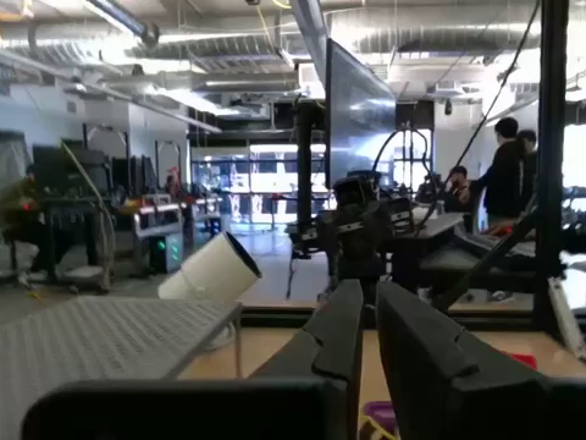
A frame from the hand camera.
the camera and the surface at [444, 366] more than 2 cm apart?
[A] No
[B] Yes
B
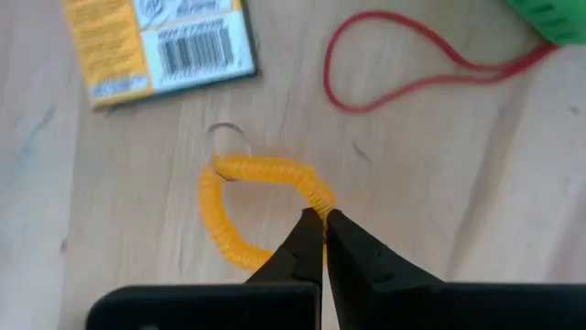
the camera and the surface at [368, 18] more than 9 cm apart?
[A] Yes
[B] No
A
